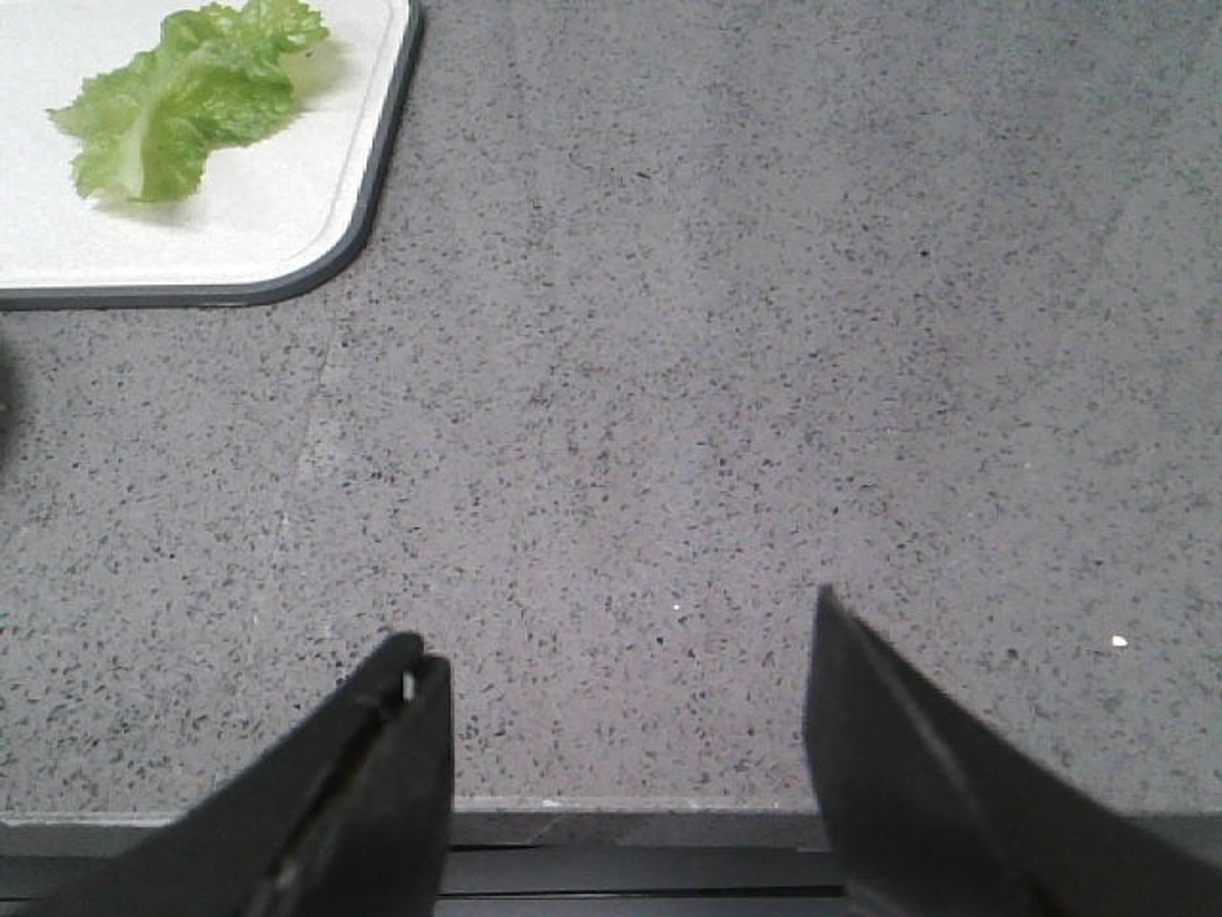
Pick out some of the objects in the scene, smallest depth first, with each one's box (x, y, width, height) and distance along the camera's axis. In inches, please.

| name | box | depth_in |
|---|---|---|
| white cutting board | [0, 0, 416, 304] | 16.1 |
| green lettuce leaf | [50, 0, 278, 203] | 16.3 |

